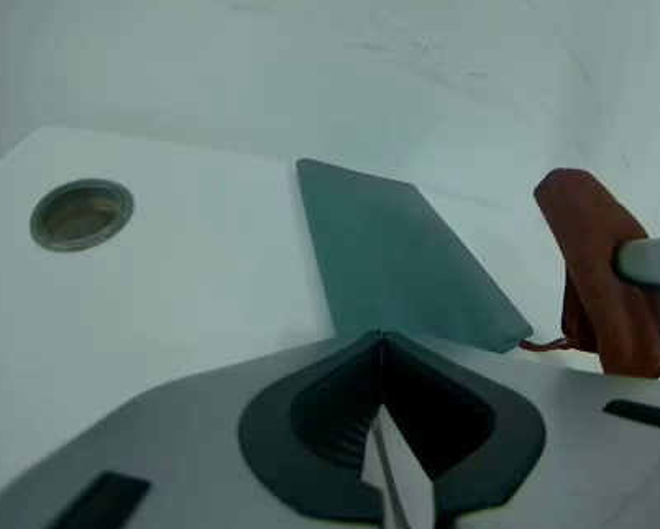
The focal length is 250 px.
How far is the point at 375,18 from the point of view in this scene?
17.1 cm

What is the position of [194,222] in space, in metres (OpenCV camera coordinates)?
(-0.097, -0.027, 0.171)

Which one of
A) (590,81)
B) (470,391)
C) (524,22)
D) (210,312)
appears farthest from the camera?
(590,81)

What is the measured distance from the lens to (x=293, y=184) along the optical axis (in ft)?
0.791

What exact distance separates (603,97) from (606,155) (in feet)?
0.804

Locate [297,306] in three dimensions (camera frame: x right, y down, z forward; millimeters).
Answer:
(-20, 26, 156)

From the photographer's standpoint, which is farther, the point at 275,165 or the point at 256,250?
the point at 275,165

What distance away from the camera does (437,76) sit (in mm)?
221

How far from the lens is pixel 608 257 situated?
0.092m

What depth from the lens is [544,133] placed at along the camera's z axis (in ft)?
0.988

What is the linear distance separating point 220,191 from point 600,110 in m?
0.725

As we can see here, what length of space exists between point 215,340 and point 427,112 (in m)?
0.314

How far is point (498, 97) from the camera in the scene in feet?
0.804

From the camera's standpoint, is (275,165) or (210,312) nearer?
(210,312)

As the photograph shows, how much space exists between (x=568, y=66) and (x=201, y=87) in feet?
1.765

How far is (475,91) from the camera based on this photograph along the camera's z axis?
237 millimetres

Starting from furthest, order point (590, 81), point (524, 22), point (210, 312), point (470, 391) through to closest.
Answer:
point (590, 81) > point (524, 22) > point (210, 312) > point (470, 391)

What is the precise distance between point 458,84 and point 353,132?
0.499 feet

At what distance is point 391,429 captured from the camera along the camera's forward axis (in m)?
0.131

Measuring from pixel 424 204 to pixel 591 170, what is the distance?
63.4 cm

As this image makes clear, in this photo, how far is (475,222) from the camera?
321 millimetres

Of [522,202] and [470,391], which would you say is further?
[522,202]

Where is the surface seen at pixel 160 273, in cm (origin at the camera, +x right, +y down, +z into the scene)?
(-9.9, 0.8, 13.9)
